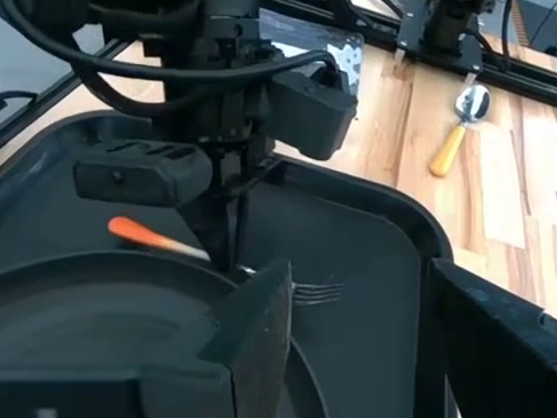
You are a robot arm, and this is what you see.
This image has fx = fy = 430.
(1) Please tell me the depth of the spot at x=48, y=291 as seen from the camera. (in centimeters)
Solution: Roughly 27.8 cm.
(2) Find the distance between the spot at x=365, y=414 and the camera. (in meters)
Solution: I'd say 0.273 m.
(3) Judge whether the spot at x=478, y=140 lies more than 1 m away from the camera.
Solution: nope
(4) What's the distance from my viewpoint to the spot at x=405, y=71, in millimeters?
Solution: It's roughly 573 mm from the lens.
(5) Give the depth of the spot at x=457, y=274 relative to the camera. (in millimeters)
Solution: Roughly 91 mm from the viewpoint.
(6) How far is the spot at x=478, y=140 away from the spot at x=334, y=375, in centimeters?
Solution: About 34.9 cm.
